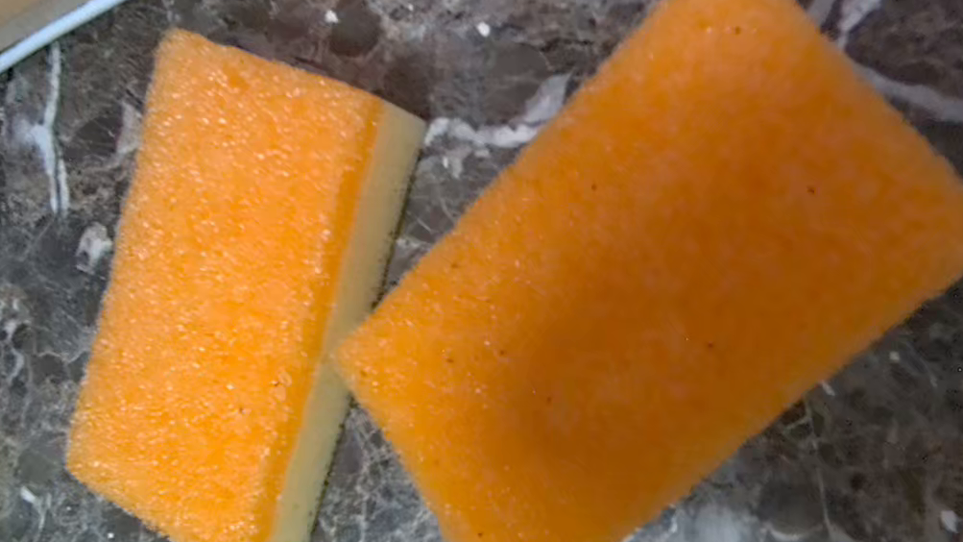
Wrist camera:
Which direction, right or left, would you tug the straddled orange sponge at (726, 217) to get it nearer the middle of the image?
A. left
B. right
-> A. left
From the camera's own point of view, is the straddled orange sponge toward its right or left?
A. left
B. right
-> B. right
